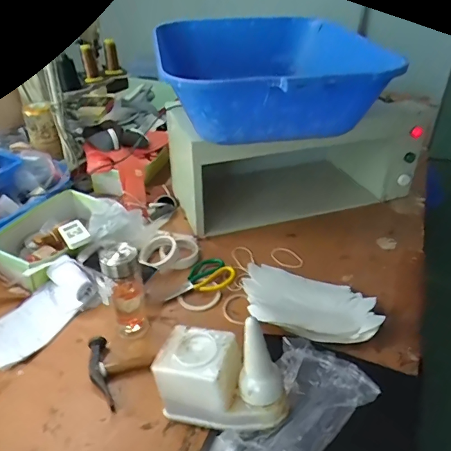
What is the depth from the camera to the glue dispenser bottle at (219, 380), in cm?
68.2
